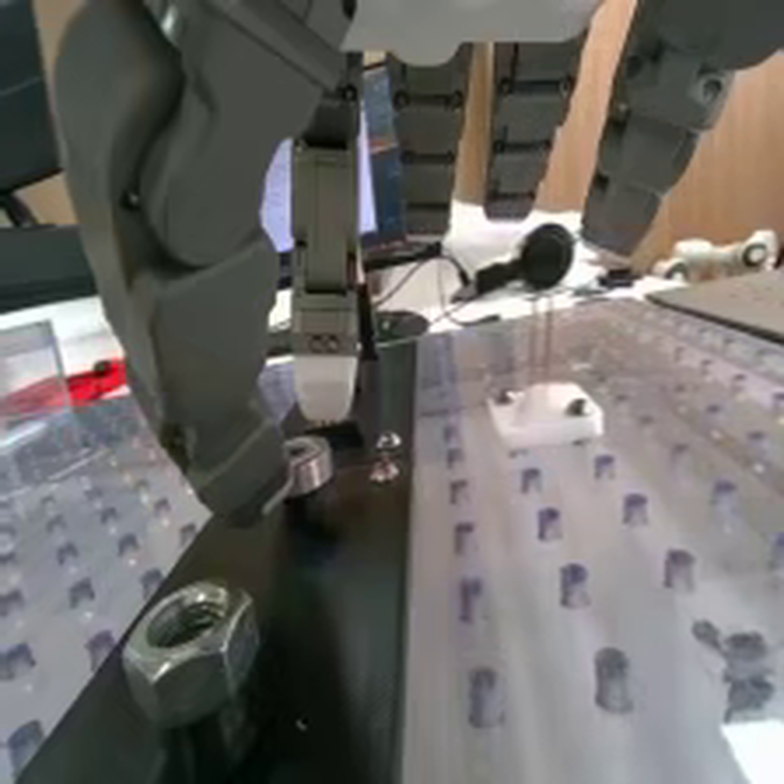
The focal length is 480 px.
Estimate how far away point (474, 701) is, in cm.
9.0
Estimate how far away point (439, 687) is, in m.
0.094
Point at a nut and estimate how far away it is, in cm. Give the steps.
Location: (197, 645)
Endpoints: (168, 601), (220, 704)
Apparent size = sqrt((220 - 168)**2 + (704 - 601)**2) = 115 px
True size ~ 1.8 cm
Distance = focal length * true size / apparent size = 480 * 1.8 / 115 = 7.5 cm
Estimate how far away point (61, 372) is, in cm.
40.1
